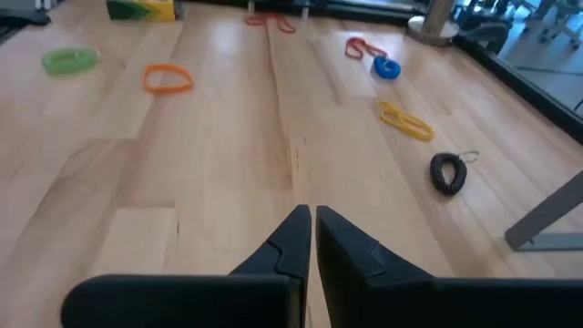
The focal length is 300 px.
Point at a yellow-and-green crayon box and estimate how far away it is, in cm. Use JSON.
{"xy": [168, 15], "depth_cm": 47.5}
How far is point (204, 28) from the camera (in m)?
0.474
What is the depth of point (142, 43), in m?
0.407
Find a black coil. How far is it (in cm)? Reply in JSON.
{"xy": [444, 158], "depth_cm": 29.9}
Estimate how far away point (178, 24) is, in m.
0.474
